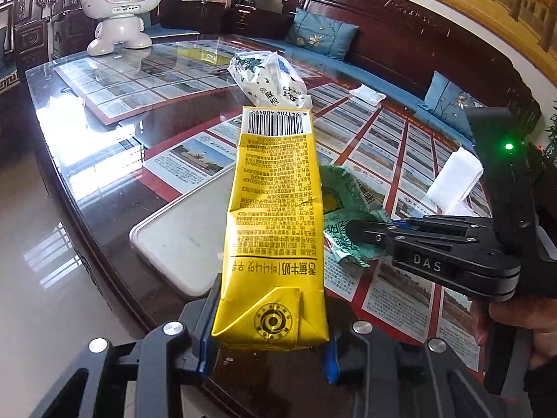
If I stand where the camera is, which way do I move my hand to go from the white phone to the green wrapper, right or left?

Right.

To pass between the white phone and the green wrapper without going around either, which side of the green wrapper should the fingers skim past, right or left?

Left.

